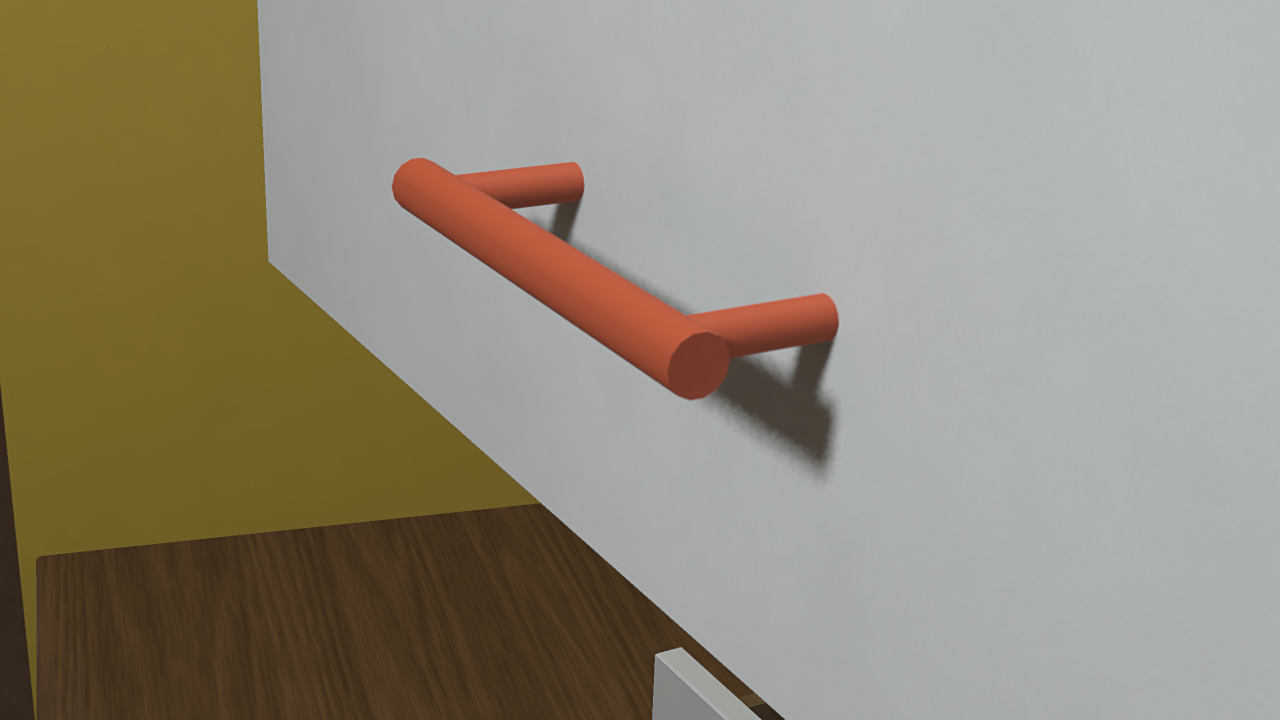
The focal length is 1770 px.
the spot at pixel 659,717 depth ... 68 cm
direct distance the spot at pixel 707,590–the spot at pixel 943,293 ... 10 cm
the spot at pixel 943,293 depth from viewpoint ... 26 cm
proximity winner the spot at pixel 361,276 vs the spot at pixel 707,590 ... The spot at pixel 707,590
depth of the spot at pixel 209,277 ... 104 cm
